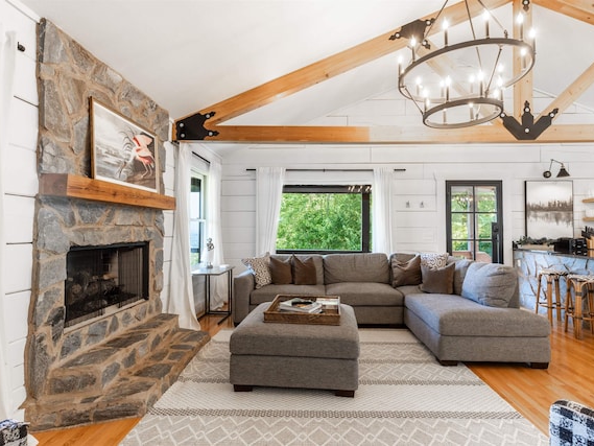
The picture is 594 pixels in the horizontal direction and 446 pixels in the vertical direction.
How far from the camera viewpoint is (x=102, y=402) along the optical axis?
208 centimetres

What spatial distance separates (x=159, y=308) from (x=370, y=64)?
12.9 feet

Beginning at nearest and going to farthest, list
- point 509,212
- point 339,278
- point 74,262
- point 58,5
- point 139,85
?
1. point 58,5
2. point 74,262
3. point 139,85
4. point 339,278
5. point 509,212

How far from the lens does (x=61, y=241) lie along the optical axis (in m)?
2.19

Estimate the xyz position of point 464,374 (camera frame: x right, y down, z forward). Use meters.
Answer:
(1.37, 1.24, 2.68)

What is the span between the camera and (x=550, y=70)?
4.79m

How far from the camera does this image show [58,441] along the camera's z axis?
73.8 inches

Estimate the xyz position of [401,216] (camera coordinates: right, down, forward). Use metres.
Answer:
(1.73, -0.10, 5.45)

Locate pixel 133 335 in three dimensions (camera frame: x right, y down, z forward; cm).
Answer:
(-134, 92, 276)

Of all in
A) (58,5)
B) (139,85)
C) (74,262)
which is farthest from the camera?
(139,85)

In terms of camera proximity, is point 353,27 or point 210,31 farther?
point 353,27

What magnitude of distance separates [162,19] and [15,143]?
4.19 feet

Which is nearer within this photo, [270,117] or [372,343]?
[372,343]

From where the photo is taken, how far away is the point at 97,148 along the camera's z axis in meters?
2.49

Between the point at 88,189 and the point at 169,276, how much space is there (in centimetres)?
176

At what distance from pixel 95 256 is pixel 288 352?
173cm

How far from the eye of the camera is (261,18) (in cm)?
274

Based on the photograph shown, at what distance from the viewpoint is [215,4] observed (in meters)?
2.45

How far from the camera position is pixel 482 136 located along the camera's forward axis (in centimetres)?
382

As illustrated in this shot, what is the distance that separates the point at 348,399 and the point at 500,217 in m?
4.49

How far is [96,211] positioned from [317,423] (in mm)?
2145

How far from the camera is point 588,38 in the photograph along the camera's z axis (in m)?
3.99

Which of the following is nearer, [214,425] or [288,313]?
[214,425]
